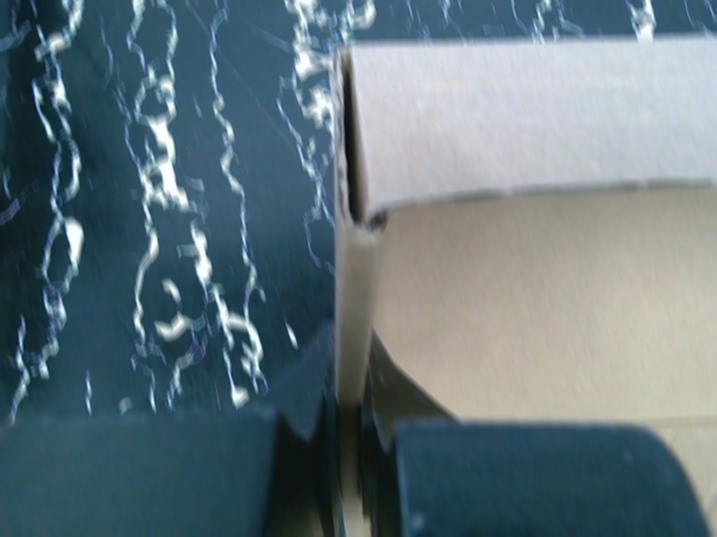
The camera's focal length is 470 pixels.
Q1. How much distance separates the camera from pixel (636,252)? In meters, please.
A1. 0.147

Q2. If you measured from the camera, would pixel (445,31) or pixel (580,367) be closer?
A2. pixel (580,367)

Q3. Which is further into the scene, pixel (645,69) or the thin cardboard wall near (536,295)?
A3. thin cardboard wall near (536,295)

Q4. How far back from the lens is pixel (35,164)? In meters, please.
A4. 0.267

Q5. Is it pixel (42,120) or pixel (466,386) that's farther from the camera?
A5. pixel (42,120)

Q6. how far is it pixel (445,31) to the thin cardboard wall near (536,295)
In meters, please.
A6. 0.218

